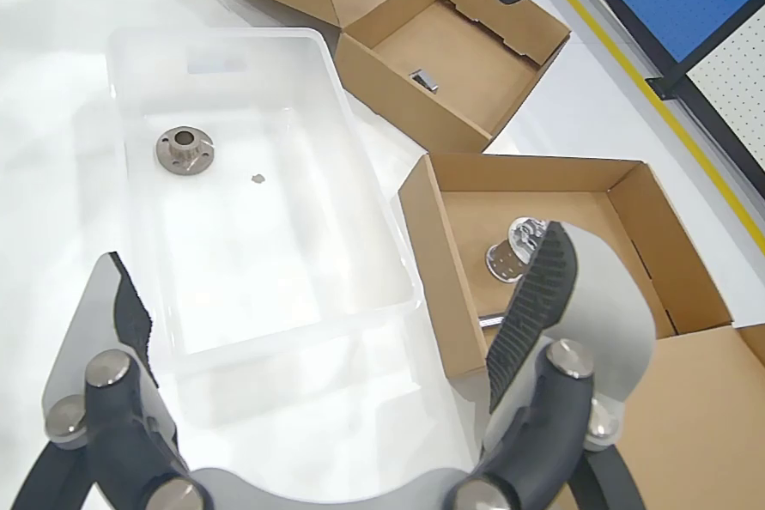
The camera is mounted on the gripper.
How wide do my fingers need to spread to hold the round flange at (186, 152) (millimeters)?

53mm or so.

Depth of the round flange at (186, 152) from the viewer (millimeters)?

I'd estimate 390mm.

